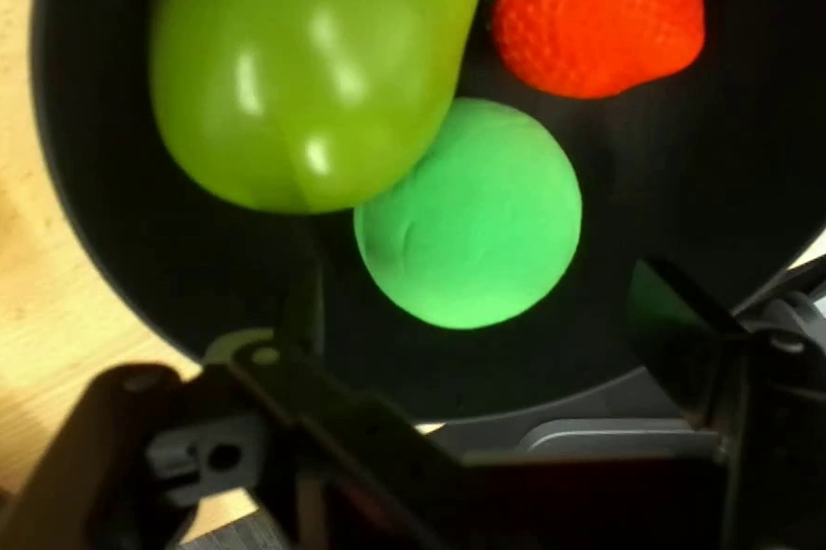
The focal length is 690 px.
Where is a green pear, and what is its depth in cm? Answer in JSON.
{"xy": [306, 77], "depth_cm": 12.4}
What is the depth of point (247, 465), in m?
0.117
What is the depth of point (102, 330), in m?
0.236
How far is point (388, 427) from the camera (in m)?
0.092
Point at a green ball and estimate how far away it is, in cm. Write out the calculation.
Location: (467, 215)
Opposite edges: (400, 308), (554, 139)
Size in the image = √((554 − 400)² + (308 − 139)²) = 229 px
Real size ≈ 5.6 cm
Depth = focal length × real size / size in the image = 690 × 5.6 / 229 = 16.9 cm
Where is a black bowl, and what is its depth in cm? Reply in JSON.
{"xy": [747, 124], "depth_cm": 17.7}
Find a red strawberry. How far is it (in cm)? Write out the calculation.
Location: (597, 16)
Opposite edges: (489, 17), (704, 17)
Size in the image = 704 − 489 = 215 px
Real size ≈ 4.5 cm
Depth = focal length × real size / size in the image = 690 × 4.5 / 215 = 14.4 cm
